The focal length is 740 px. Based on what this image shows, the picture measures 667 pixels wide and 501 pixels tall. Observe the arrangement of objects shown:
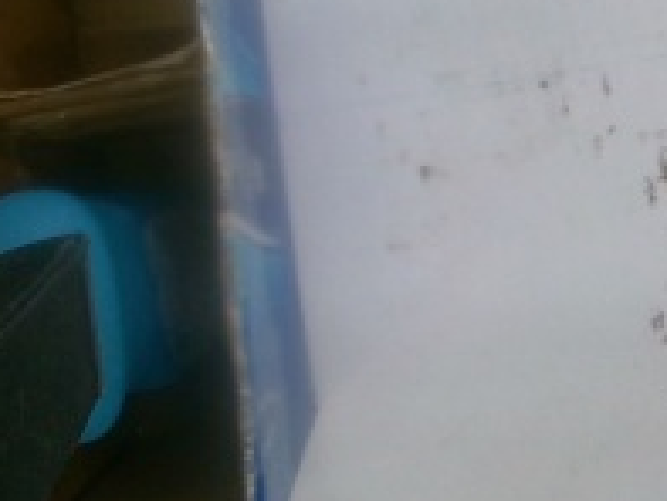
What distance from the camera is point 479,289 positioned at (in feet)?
1.274

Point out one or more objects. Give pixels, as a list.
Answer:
- blue cylinder [96, 306]

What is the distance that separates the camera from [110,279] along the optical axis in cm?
22.8

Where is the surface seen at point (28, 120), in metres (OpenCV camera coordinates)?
(-0.114, -0.049, 0.270)

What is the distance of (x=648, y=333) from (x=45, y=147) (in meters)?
0.312

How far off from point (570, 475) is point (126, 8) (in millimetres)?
338

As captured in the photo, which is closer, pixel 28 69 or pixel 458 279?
pixel 28 69

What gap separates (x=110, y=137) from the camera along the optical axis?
35.3cm

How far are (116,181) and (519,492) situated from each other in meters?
0.269

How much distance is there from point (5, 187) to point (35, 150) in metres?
0.034

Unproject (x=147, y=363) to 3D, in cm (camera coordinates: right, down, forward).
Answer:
(-6.4, 3.9, 25.4)

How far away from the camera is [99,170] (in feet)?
1.225

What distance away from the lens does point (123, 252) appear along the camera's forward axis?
24.0cm

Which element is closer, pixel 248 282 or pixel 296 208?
pixel 248 282

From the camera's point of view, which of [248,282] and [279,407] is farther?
[279,407]

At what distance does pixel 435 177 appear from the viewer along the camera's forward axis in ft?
1.261

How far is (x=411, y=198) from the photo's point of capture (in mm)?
385

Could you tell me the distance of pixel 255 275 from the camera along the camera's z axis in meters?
0.251
